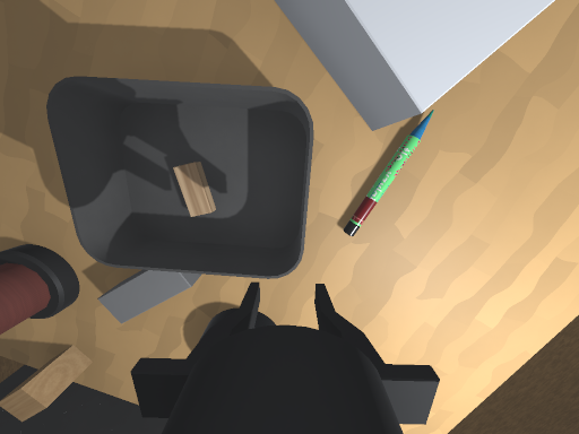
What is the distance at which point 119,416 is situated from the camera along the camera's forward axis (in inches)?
15.12

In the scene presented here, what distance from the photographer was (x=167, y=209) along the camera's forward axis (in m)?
0.214

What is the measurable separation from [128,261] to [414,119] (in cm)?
28.5

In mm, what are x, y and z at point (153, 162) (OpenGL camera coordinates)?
(-135, 54, -201)

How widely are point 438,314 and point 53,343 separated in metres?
0.502

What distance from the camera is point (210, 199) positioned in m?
0.204

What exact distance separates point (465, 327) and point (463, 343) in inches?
0.95

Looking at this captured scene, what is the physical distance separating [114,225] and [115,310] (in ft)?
0.315

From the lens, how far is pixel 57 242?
0.234 m

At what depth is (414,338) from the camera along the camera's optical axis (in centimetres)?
25.2

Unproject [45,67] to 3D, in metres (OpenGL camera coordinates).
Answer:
(-0.221, 0.136, -0.184)

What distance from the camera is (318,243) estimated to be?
221 mm

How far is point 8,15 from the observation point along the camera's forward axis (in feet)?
0.571

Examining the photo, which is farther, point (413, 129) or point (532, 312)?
point (532, 312)

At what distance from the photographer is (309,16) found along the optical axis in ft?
0.451

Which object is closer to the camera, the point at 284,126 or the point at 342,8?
the point at 342,8

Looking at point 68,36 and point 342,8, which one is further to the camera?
point 68,36
